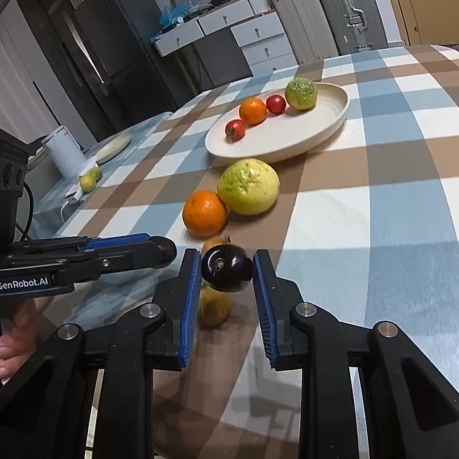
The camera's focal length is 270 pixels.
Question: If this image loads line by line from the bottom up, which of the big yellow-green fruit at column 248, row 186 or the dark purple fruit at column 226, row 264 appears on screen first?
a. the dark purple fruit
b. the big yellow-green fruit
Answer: a

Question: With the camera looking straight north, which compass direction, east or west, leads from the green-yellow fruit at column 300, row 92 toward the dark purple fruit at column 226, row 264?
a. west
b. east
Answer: a

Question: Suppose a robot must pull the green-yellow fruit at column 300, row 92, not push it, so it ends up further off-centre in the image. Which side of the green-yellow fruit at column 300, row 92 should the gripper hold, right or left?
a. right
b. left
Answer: a

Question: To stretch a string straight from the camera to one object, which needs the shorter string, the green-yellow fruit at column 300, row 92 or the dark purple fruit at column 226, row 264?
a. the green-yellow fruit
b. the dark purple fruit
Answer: b

